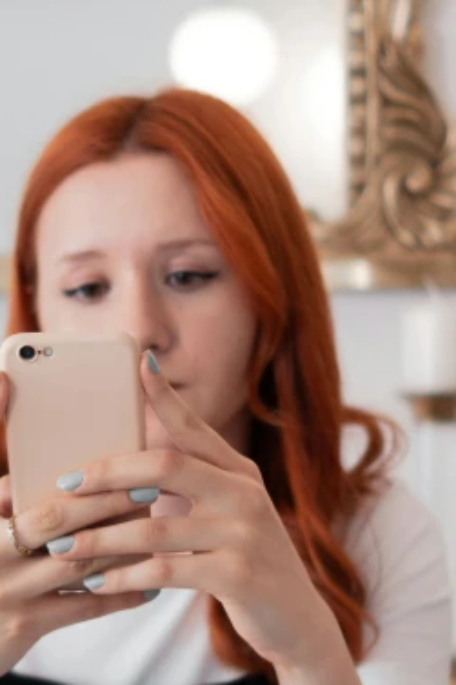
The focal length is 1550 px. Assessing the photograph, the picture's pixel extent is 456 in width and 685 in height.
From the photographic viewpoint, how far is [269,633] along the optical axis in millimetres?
1030

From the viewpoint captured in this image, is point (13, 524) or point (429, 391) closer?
point (13, 524)

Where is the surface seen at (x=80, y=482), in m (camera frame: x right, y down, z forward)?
(-0.09, 0.09, 0.99)

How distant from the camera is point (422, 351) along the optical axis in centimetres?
207

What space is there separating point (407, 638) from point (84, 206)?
49 cm

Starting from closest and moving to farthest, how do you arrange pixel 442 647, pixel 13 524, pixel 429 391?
pixel 13 524, pixel 442 647, pixel 429 391

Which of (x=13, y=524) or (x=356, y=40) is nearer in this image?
(x=13, y=524)

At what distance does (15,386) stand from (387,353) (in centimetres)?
129

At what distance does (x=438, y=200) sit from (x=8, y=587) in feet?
4.25

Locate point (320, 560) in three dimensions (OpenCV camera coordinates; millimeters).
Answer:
(85, 198, 1408)

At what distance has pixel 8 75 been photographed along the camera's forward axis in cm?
223

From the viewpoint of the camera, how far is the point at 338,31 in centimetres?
223

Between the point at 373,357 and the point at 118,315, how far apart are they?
3.01ft

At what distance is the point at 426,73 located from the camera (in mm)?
2245

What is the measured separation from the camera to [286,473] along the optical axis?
4.88 ft

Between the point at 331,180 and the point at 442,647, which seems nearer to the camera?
the point at 442,647

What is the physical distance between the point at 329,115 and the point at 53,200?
2.72 feet

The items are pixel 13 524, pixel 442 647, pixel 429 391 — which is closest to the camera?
pixel 13 524

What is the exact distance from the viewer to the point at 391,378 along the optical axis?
2227 mm

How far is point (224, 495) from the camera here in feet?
3.30

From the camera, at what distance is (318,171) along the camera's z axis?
2.22m

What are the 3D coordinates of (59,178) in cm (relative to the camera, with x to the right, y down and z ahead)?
(-16, -15, 147)

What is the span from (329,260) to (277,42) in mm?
316
